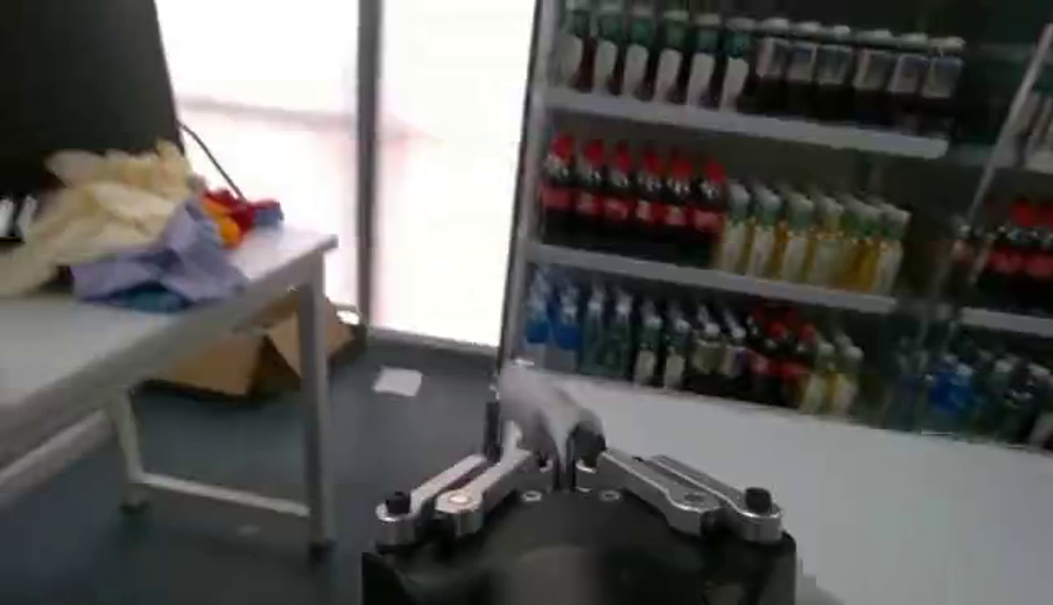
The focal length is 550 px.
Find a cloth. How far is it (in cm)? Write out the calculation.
Location: (173, 273)
Opposite edges: (112, 302), (219, 242)
Size in pixels = √((219 - 112)² + (302 - 242)²) = 123 px
Physical size ≈ 14.6 cm
Depth = focal length × physical size / size in pixels = 550 × 14.6 / 123 = 65.3 cm
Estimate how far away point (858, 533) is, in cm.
43.3
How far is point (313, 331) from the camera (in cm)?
103.9
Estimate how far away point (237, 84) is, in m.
1.912
